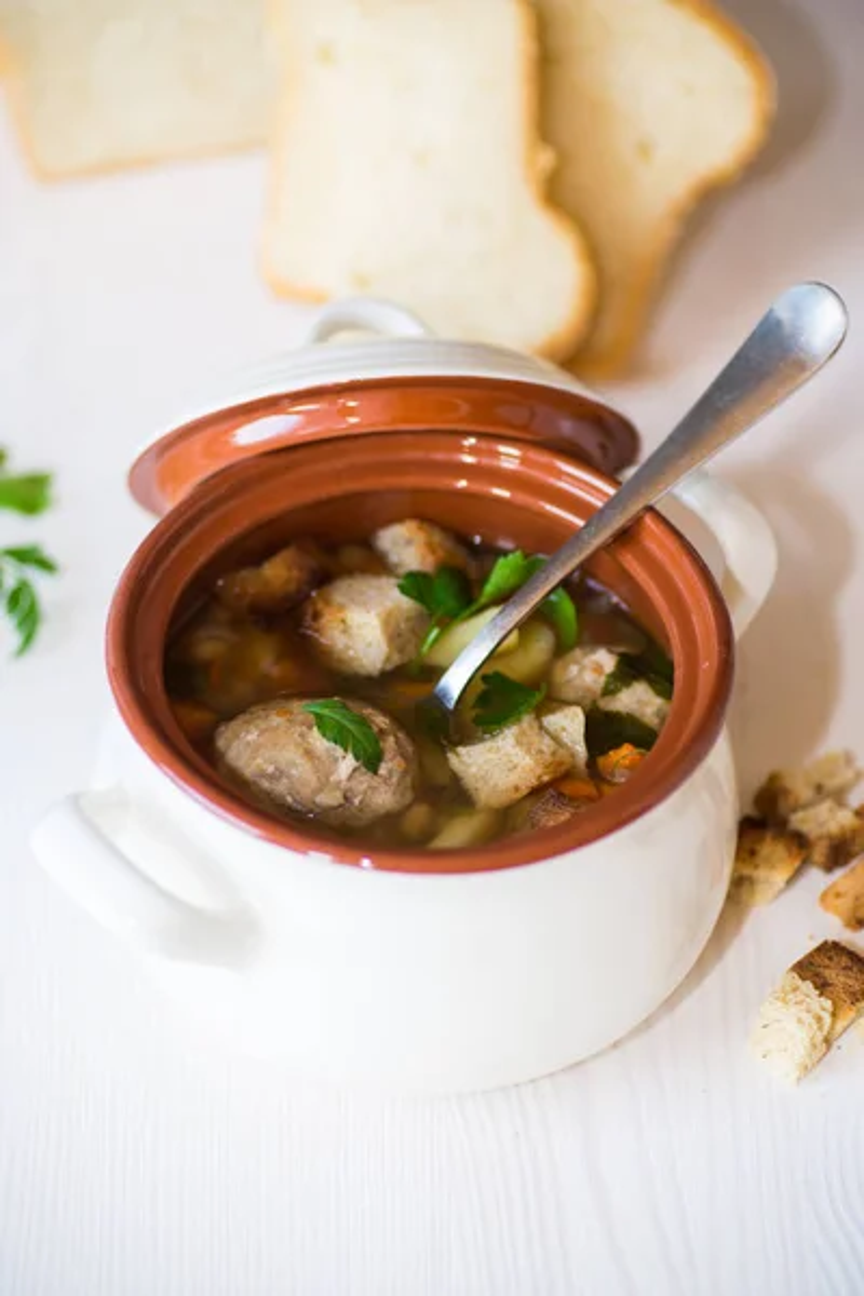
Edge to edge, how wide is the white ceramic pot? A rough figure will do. Around 14 centimetres.
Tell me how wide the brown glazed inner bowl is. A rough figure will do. Around 13 centimetres.
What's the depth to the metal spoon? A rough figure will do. Around 49 centimetres.
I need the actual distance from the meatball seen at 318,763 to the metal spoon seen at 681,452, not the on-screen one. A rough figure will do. Around 10 centimetres.
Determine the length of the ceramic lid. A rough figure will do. Around 11 centimetres.
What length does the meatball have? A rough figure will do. Around 4 centimetres.
